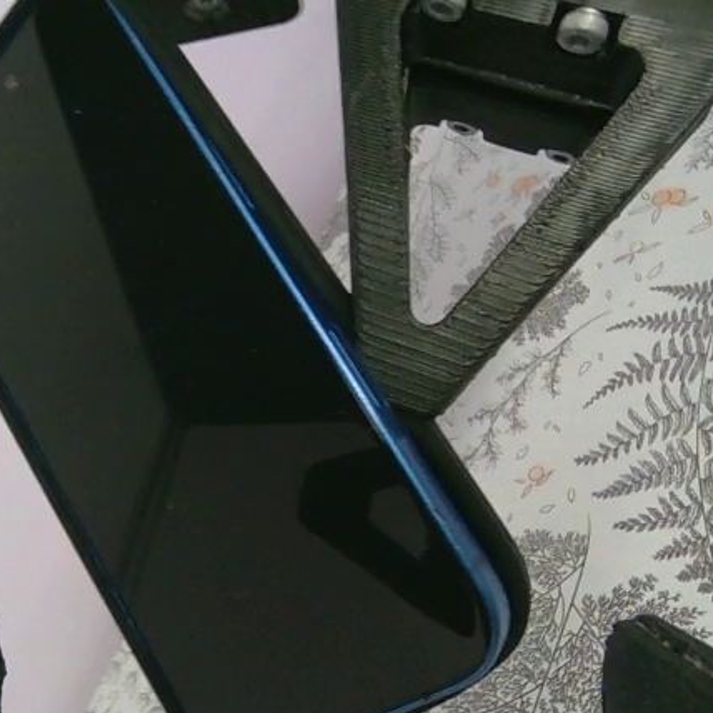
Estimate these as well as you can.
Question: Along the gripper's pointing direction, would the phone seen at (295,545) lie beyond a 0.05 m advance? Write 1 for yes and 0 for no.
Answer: 0

